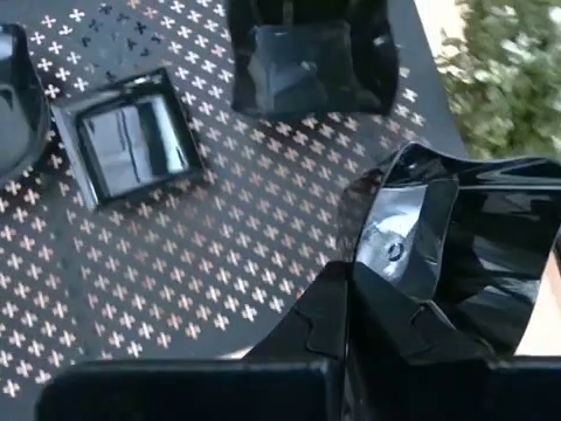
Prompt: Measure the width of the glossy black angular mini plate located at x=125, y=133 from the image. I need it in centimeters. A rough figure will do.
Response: roughly 6 cm

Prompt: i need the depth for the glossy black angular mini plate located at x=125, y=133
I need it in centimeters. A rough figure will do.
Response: roughly 21 cm

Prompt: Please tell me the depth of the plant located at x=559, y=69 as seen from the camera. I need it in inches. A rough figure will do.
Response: roughly 8 in

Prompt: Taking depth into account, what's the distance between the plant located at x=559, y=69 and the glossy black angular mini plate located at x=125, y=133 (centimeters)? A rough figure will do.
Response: roughly 24 cm

